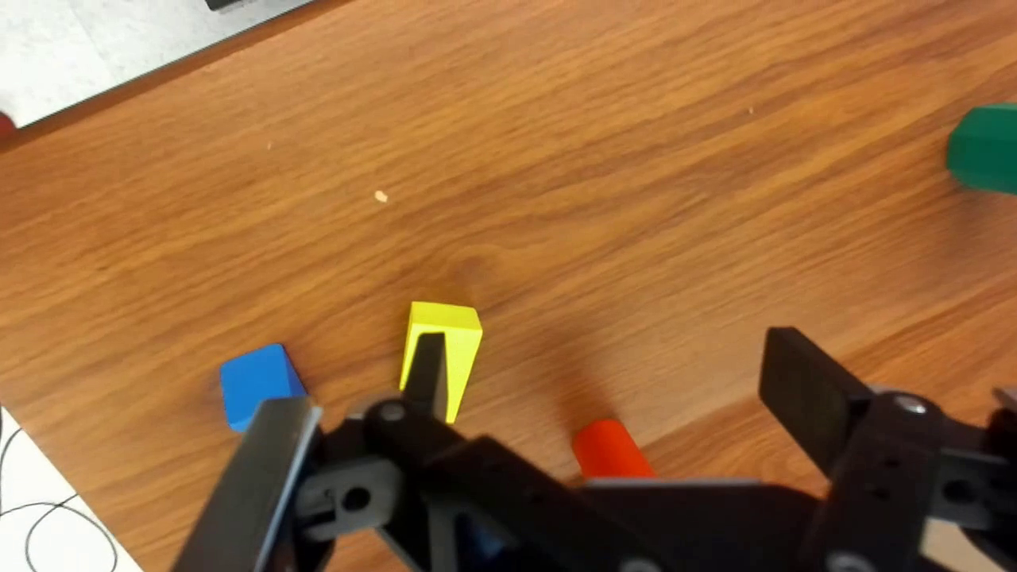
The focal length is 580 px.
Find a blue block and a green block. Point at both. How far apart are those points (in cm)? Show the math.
Blue block: at (259, 378), depth ≈ 24.7 cm
Green block: at (983, 137), depth ≈ 26.1 cm
Gap in the image plane ≈ 33.5 cm
Depth gap = 26.1 - 24.7 = 1.4 cm
Distance = √(gap in the image plane² + depth gap²) = √(33.5² + 1.4²) = 33.5 cm
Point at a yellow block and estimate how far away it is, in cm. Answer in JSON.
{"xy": [446, 318], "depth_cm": 24.9}
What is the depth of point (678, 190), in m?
0.27
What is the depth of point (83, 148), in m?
0.22
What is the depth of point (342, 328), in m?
0.26
